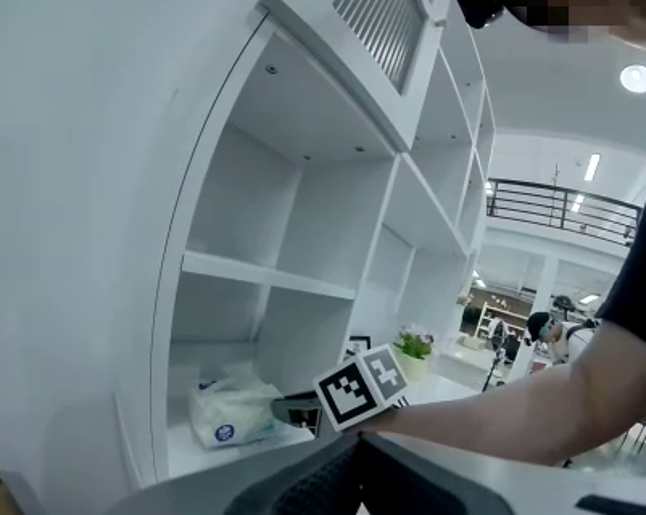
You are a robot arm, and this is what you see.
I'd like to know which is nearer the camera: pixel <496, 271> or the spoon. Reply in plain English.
The camera can't see the spoon from here.
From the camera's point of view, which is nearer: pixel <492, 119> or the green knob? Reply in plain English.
I don't see the green knob anywhere in the frame.
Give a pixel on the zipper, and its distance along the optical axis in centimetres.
I can't tell, because I don't see any zipper.
